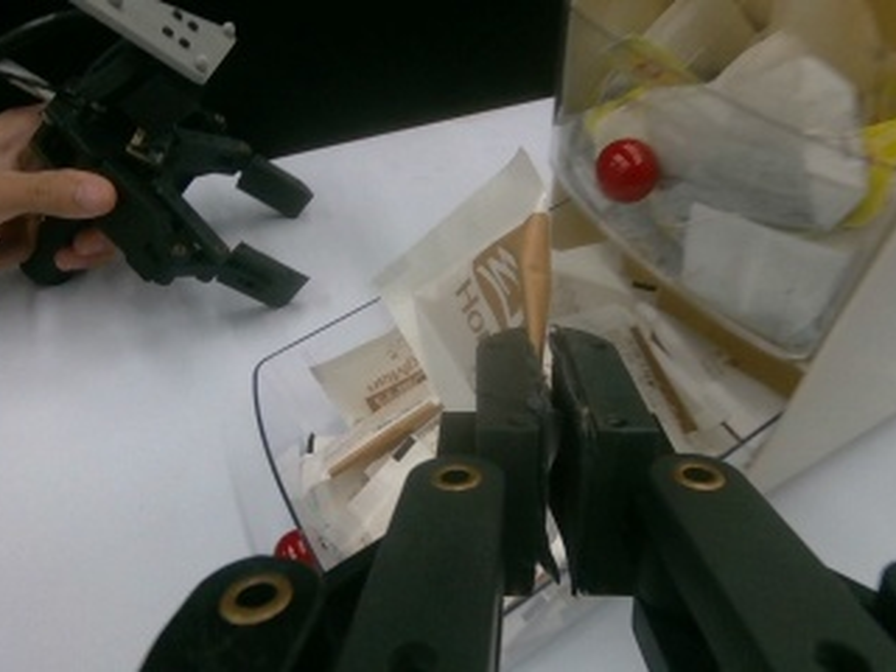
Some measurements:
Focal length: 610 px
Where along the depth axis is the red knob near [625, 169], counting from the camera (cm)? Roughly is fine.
16
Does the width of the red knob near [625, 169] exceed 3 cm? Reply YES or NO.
NO
